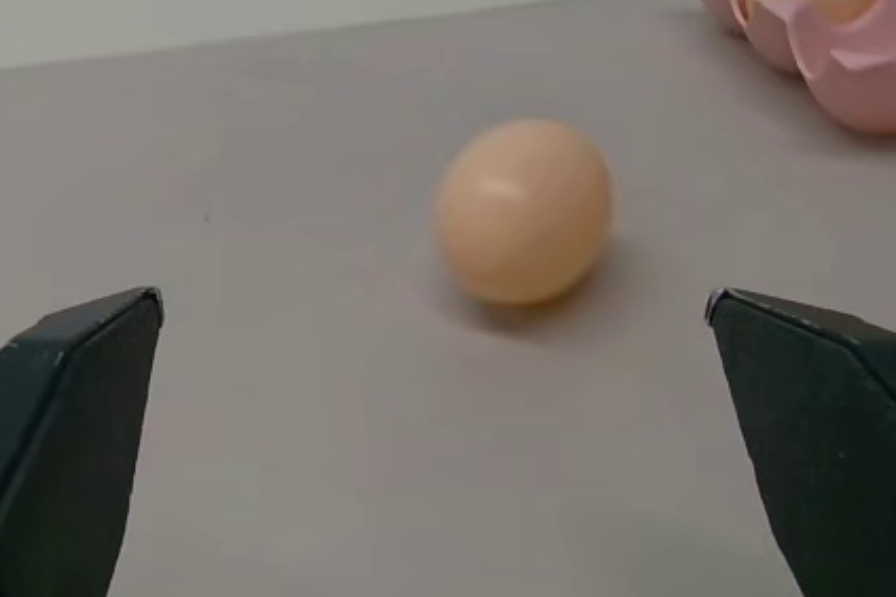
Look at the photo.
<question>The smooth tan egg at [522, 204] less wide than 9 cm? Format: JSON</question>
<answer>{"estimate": true}</answer>
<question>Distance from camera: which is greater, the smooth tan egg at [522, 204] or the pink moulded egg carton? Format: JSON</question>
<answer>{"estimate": "pink moulded egg carton"}</answer>
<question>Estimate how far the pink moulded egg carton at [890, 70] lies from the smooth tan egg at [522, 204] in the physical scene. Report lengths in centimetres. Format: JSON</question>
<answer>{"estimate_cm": 11.5}</answer>
